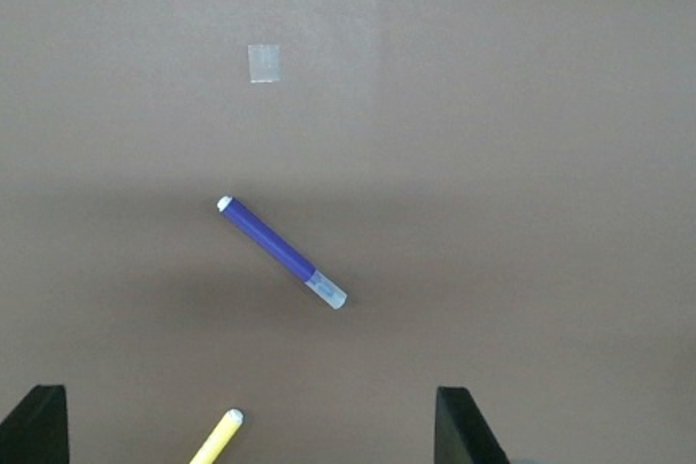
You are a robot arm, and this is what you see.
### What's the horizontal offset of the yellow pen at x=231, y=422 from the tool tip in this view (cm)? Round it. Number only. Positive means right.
-4

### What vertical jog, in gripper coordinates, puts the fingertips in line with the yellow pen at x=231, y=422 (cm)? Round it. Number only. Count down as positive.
19

